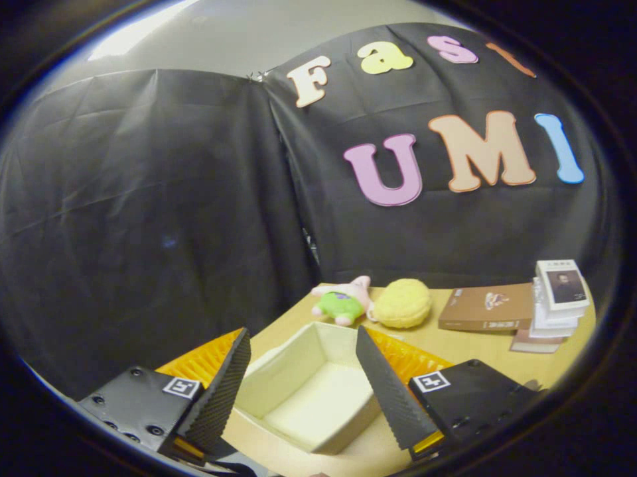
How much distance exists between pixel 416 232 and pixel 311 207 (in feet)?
1.646

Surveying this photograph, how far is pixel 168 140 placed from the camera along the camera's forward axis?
0.565 metres

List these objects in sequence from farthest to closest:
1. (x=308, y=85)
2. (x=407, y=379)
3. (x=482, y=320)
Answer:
(x=308, y=85) > (x=482, y=320) > (x=407, y=379)

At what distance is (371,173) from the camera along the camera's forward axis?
33.79 inches

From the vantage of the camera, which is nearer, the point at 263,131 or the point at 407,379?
the point at 407,379

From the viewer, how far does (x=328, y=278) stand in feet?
3.758

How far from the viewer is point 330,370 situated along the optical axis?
1.376 ft

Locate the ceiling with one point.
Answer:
[141,30]

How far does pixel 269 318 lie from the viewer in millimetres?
807

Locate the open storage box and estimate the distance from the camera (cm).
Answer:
[313, 391], 36.5 cm

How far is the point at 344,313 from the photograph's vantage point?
1.960 ft

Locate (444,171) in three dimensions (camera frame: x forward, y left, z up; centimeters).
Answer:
(66.8, -46.2, 28.5)

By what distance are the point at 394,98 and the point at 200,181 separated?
32.41 inches

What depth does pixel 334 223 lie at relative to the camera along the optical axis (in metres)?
1.062

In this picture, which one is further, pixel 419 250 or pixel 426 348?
pixel 419 250

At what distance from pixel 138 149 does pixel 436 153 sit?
1044 mm

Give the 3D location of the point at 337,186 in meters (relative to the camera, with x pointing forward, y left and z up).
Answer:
(0.977, -0.089, 0.276)

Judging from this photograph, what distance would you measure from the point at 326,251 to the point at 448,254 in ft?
1.932

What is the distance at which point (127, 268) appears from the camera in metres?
0.446
